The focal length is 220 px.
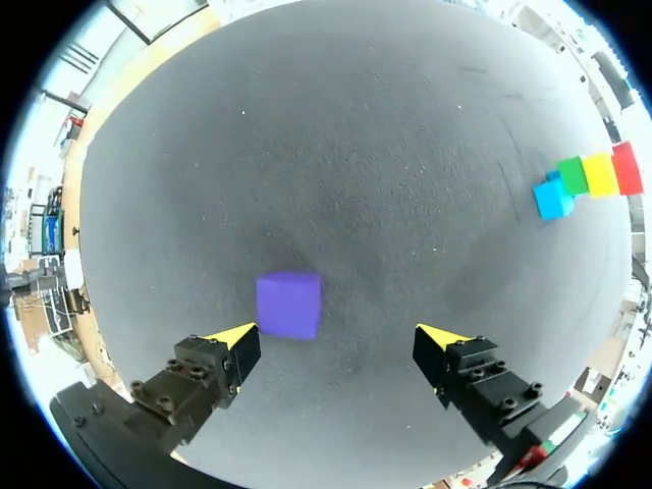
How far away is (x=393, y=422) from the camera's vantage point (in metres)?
0.132

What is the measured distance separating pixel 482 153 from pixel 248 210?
0.577 ft

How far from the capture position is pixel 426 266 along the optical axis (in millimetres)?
128

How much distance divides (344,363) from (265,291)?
7.6 centimetres

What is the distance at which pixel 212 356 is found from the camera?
0.061 m

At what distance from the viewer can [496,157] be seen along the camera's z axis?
125 millimetres

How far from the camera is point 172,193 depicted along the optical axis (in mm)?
127

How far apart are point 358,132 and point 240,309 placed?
140 mm

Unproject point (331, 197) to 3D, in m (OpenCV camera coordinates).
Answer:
(-0.003, -0.031, 0.127)

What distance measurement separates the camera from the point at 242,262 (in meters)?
0.128

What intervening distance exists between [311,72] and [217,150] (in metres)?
0.093

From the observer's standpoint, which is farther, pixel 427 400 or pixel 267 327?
pixel 427 400

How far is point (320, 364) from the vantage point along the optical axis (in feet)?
0.426

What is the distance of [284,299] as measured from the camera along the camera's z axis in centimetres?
9.8

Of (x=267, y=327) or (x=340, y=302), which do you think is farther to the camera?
(x=340, y=302)

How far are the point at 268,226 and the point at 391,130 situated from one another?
4.05 inches

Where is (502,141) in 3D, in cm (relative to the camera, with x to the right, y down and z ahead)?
(14.3, -9.2, 12.4)

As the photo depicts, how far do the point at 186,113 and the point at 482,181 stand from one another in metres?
0.248

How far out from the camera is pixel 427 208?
127 mm

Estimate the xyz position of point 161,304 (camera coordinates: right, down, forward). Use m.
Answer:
(-0.144, 0.046, 0.129)

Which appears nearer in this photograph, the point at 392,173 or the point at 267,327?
the point at 267,327
